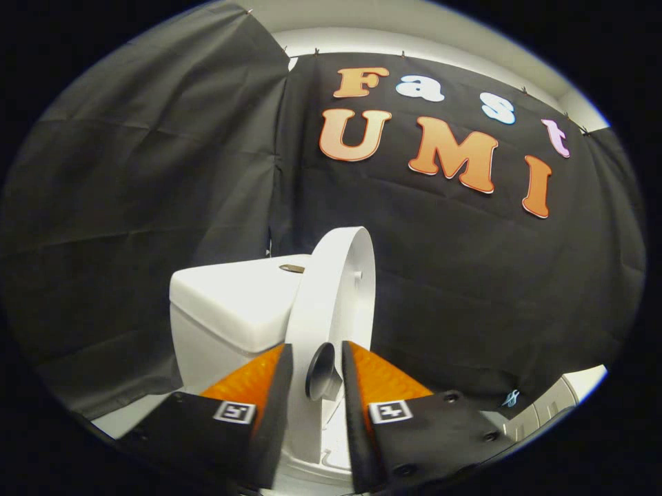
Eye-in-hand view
farther object (pixel x=494, y=254 | pixel x=324, y=164) - Pixel x=324, y=164
pixel x=317, y=241 ↔ pixel x=504, y=333 distance - 1.17 meters
pixel x=317, y=241 range from camera - 1.19 meters
pixel x=324, y=164 to pixel x=326, y=96 straight line - 0.58 meters
